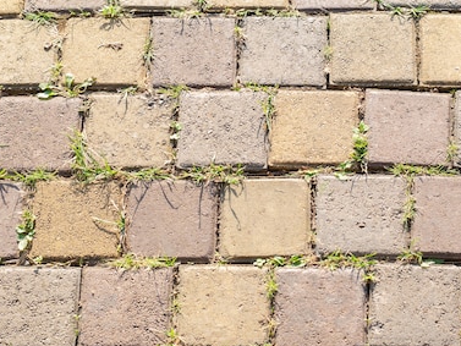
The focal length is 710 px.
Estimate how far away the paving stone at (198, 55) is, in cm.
266.6
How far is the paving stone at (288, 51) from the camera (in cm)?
266.4
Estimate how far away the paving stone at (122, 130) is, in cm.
260.5
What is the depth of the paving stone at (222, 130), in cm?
258.8
